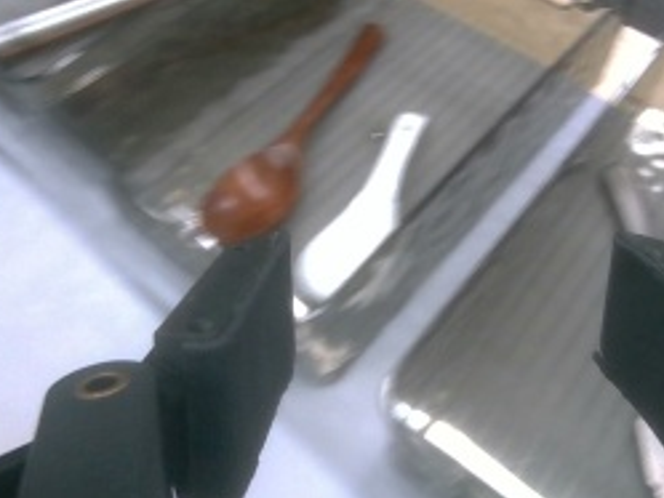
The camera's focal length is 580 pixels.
Between the spot at pixel (580, 214) and the spot at pixel (644, 432), the nearer to the camera turns out to be the spot at pixel (644, 432).
The camera sees the spot at pixel (78, 342) at a depth of 27.9 cm.
From the spot at pixel (644, 432) to the spot at pixel (540, 371) it is 4.8 cm.
Between the spot at pixel (284, 182) and the spot at pixel (404, 259), the one lying at greater depth is the spot at pixel (284, 182).
The scene depth at the spot at pixel (540, 371) is 25.2 cm.
